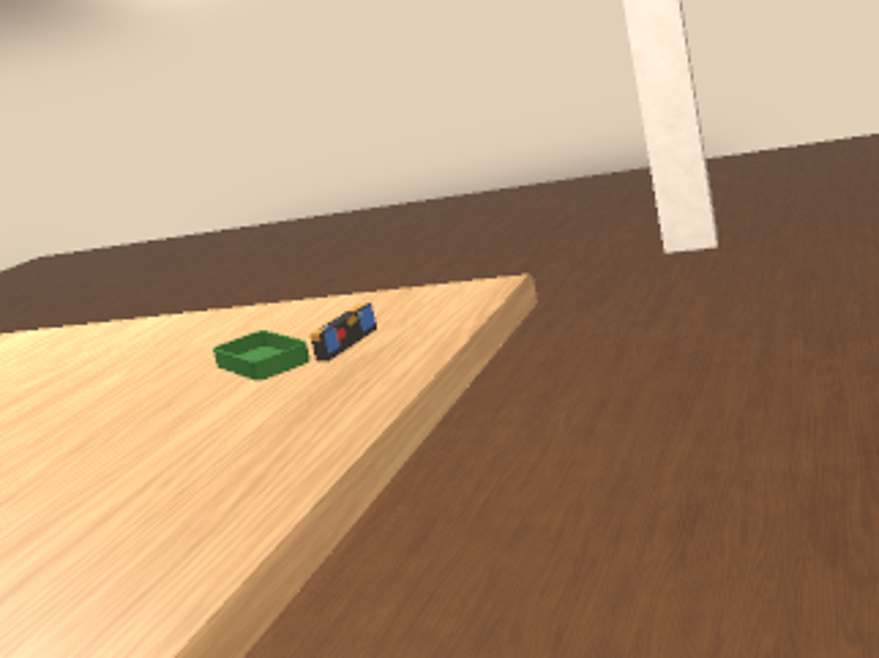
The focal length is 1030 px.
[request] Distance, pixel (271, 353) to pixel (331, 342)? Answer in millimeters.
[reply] About 72 millimetres.
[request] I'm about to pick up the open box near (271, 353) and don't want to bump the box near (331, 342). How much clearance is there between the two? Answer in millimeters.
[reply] About 7 millimetres.
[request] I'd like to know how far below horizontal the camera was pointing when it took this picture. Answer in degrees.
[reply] About 16°.
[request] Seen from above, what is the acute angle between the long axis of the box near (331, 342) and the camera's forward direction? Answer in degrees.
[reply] About 31°.
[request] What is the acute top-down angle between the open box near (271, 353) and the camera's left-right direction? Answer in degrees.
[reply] About 54°.
